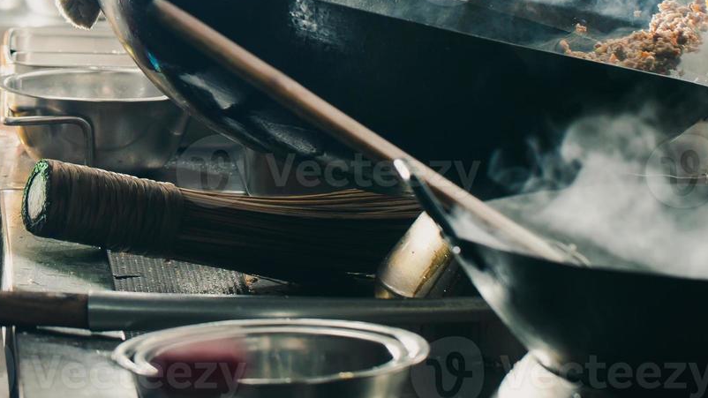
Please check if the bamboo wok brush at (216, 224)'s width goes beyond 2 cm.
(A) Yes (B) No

A

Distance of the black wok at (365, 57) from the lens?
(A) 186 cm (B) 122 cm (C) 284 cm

B

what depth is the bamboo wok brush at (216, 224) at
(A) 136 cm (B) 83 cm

A

